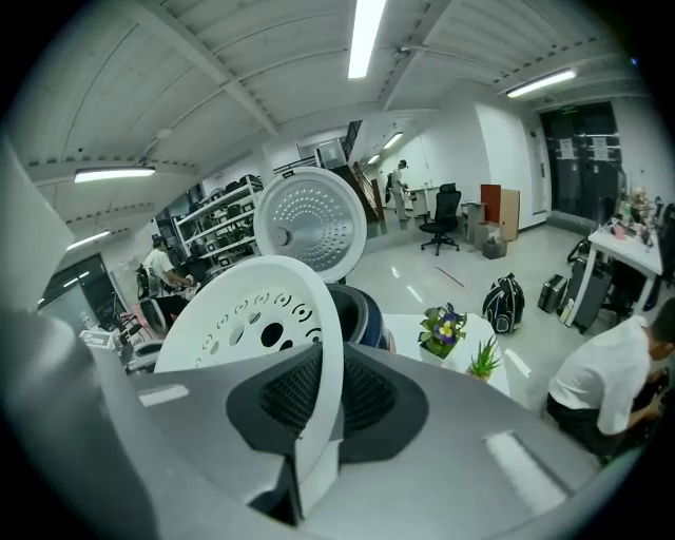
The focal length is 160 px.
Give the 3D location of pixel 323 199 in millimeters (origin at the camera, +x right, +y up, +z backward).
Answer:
(-24, 137, -324)

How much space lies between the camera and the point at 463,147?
202.2 cm

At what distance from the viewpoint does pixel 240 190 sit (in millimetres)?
2281

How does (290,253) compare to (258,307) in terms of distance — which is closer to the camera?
(258,307)

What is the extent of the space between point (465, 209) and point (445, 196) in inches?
16.46

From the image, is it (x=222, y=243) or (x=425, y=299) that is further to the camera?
(x=222, y=243)

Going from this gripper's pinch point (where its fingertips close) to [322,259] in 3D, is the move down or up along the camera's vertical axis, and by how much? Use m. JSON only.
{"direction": "up", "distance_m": 0.064}

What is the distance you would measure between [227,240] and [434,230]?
3688 mm

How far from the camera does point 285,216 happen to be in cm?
35.5

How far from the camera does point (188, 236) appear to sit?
277.3 cm

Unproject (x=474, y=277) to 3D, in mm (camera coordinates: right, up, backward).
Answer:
(1661, -159, -1547)

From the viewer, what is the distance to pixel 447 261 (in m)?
2.05

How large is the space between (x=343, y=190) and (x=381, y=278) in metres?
2.01

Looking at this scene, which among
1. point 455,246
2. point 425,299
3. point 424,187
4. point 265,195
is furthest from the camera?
point 424,187

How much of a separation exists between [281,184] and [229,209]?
9.860ft

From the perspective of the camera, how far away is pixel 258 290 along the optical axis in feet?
0.50

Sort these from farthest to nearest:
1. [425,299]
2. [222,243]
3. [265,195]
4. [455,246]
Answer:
[222,243] > [455,246] > [425,299] > [265,195]

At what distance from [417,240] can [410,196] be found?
1522 mm

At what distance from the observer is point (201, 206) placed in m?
2.52

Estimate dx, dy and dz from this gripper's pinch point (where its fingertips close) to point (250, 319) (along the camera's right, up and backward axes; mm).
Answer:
(-80, -4, -44)

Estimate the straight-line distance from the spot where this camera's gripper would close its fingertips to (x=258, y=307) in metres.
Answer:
0.08

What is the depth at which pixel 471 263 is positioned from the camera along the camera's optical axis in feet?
5.92

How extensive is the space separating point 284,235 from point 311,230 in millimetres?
68

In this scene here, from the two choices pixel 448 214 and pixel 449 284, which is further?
pixel 448 214

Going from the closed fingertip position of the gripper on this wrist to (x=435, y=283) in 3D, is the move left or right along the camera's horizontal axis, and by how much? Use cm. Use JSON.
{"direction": "right", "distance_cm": 121.2}

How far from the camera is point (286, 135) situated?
2.38 m

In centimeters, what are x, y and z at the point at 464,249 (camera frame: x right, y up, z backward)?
(211.0, 24.6, -217.3)
